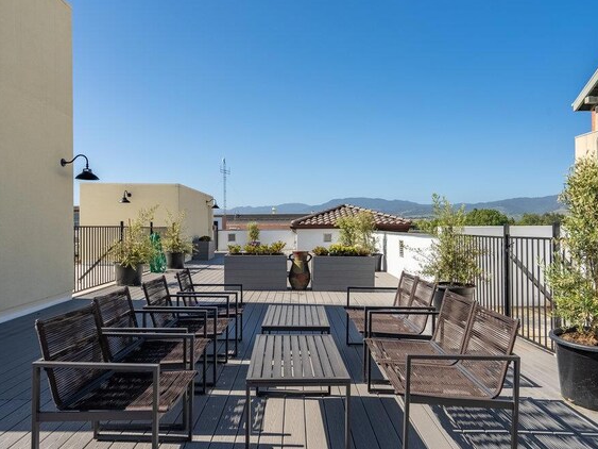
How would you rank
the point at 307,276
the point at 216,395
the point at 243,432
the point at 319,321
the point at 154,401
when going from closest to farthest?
the point at 154,401 → the point at 243,432 → the point at 216,395 → the point at 319,321 → the point at 307,276

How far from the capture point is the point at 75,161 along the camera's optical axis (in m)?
7.88

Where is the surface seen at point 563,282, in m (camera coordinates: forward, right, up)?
(3.18, 2.19, -0.48)

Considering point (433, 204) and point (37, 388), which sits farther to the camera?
point (433, 204)

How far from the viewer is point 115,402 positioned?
2184mm

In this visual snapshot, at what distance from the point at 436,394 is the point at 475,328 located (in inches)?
28.9

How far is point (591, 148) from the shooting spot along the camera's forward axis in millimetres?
8964

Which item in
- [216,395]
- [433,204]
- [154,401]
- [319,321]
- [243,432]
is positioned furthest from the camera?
[433,204]

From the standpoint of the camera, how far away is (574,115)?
11.2m

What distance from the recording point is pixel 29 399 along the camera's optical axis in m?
3.18

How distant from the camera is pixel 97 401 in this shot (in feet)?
7.27

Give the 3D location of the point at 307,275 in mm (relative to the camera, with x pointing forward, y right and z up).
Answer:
(8928, 199, -1166)

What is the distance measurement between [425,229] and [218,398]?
170 inches

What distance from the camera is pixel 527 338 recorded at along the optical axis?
5.00 m

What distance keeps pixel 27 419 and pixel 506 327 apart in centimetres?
340

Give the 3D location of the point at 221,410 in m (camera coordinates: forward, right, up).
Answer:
(2.97, -0.59, -1.42)

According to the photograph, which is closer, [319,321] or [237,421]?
[237,421]

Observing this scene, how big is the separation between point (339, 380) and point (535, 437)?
1.49 meters

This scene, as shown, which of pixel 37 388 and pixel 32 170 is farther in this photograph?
pixel 32 170

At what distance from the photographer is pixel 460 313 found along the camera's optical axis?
3036mm

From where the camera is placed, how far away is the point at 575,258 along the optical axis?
3239 mm

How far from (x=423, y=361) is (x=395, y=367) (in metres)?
0.36

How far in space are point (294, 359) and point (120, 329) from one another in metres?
1.27
